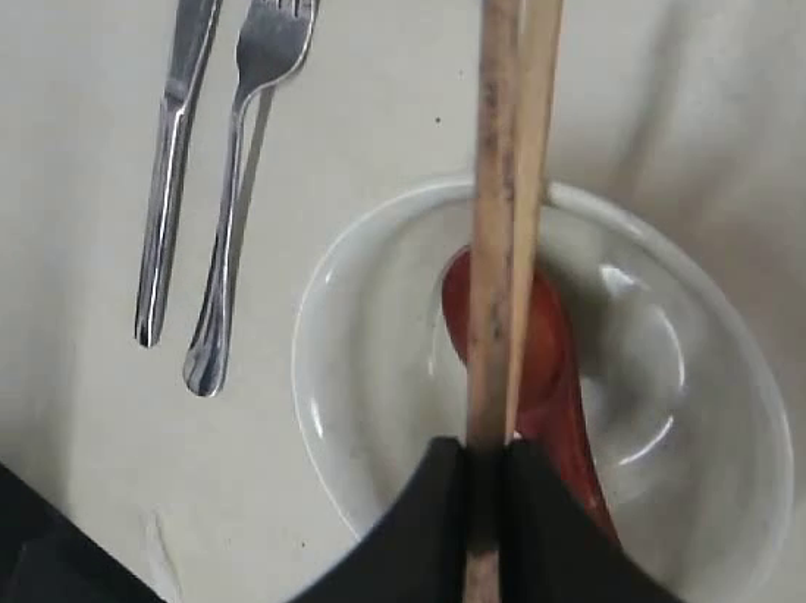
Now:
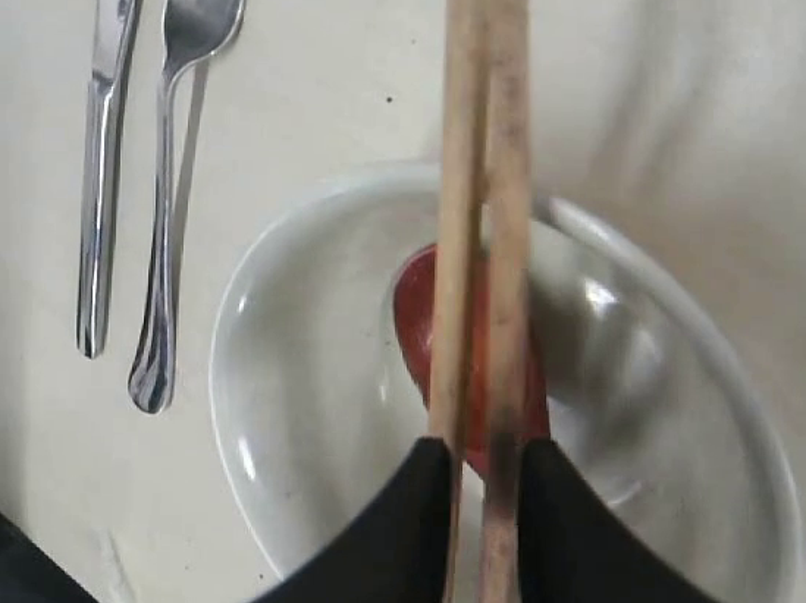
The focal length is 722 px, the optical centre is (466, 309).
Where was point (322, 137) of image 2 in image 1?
[376, 150]
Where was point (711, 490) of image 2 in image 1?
[712, 444]
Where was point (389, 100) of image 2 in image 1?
[438, 121]
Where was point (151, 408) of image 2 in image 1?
[203, 392]
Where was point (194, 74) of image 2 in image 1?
[262, 94]
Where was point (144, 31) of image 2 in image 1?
[216, 56]
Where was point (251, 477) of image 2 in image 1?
[322, 439]
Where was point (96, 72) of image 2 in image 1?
[168, 93]
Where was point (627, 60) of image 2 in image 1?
[644, 90]
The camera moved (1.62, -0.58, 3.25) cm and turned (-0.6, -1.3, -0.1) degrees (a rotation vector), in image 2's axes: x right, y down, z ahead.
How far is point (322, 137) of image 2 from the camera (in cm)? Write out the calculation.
In image 1: (376, 150)
Lens distortion: small
With the camera's turn undone = (376, 150) rotated by (0.6, 1.3, 0.1) degrees = (393, 142)
Shift in x = 393 - 322 = 71 px
Pixels from centre = 393 - 466 = -73 px
Depth = (focal length * move right - pixels from centre * move ahead) / shift = (722 * 1.62 - (-73) * 3.25) / 71 = (1169.64 - (-237.25)) / 71 = 1406.89 / 71 = 19.8 cm
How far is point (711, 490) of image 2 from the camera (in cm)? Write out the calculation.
In image 1: (712, 444)
Lens distortion: small
With the camera's turn undone = (712, 444) rotated by (0.6, 1.3, 0.1) degrees = (730, 438)
Shift in y = 438 - 490 = -52 px
Pixels from centre = 438 - 309 = 129 px
Depth = (focal length * move down - pixels from centre * move ahead) / shift = (722 * (-0.58) - 129 * 3.25) / (-52) = (-418.76 - 419.25) / (-52) = -838.01 / (-52) = 16.1 cm
